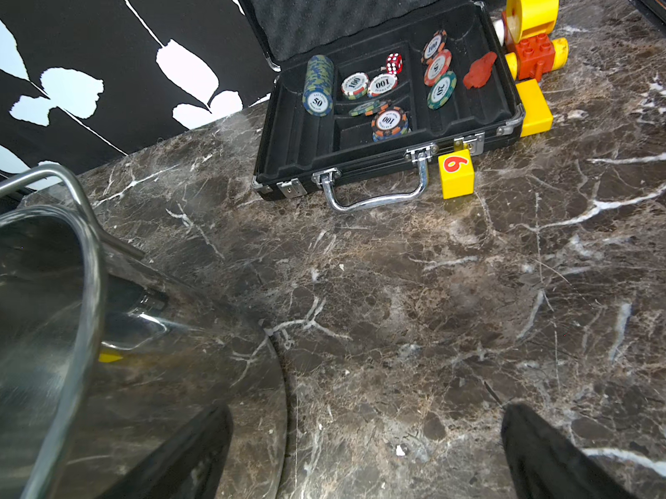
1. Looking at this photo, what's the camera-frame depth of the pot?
8.6 inches
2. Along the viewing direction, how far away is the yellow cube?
9.7 inches
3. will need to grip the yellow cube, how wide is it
1.1 inches
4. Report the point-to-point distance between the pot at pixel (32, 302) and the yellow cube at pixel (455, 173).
14.0 inches
